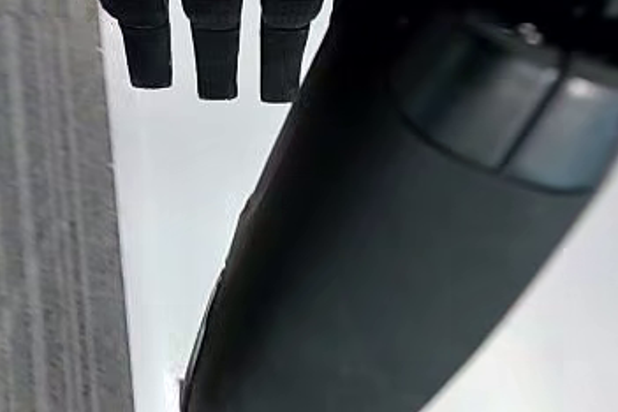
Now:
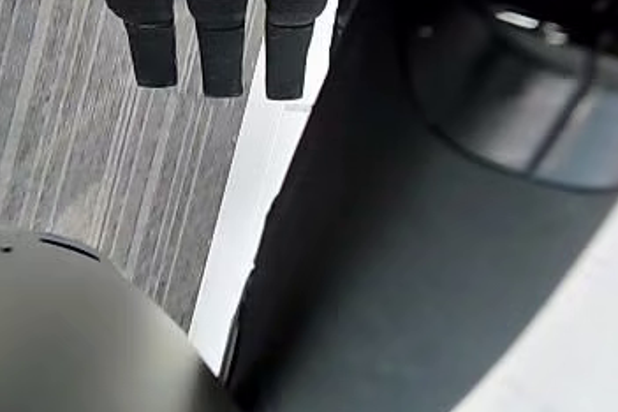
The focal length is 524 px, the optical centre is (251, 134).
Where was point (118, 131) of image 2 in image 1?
out of view
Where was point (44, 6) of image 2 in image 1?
out of view
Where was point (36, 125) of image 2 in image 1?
out of view
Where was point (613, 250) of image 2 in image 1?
out of view
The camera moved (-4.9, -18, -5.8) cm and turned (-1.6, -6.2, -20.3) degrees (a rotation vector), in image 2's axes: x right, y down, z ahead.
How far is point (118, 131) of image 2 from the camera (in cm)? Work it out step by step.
Match in image 1: out of view, so can't triangulate
Depth by eye ≈ 65.6 cm
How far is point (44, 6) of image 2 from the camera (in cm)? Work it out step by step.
Match in image 1: out of view, so can't triangulate
Depth by eye ≈ 59.6 cm
